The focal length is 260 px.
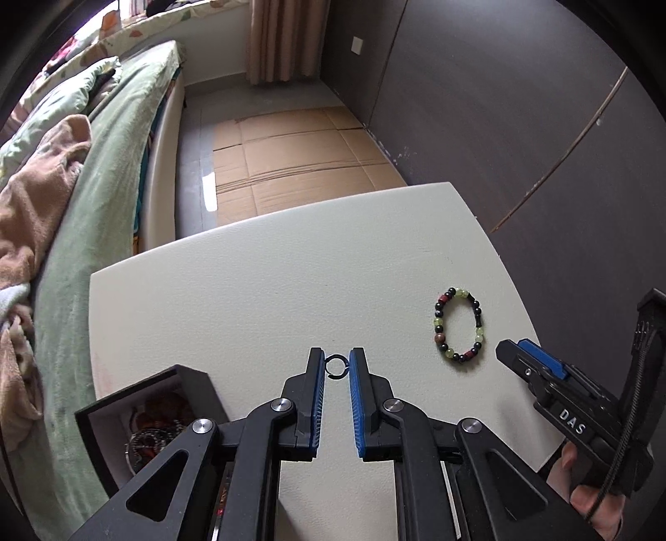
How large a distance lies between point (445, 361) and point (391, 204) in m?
0.162

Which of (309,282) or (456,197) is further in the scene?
(456,197)

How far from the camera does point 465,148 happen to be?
1.862 ft

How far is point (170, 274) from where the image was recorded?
0.631 feet

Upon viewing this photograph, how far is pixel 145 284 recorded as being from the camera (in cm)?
18.4

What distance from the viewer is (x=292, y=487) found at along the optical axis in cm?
14.5

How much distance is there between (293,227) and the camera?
227mm

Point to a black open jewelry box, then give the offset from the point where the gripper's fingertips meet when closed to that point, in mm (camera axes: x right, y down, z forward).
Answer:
(137, 412), offset (-146, 56, 1)

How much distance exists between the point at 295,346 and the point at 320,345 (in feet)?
0.063

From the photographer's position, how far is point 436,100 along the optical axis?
579 mm

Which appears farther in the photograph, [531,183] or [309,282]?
[531,183]

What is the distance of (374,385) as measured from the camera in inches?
3.40

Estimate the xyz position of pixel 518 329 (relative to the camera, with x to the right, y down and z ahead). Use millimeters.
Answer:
(191, 42, 215)

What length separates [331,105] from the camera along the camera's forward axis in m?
1.066

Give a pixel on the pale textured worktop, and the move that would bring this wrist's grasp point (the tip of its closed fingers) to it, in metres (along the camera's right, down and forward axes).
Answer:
[258,291], offset (-0.061, -0.033, 0.069)

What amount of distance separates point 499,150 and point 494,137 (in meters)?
0.037

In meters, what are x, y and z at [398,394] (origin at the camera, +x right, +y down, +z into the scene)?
(0.049, 0.081, 0.183)

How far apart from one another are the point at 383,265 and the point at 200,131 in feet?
3.836

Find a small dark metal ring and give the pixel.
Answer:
(335, 367)

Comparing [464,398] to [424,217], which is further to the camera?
[424,217]
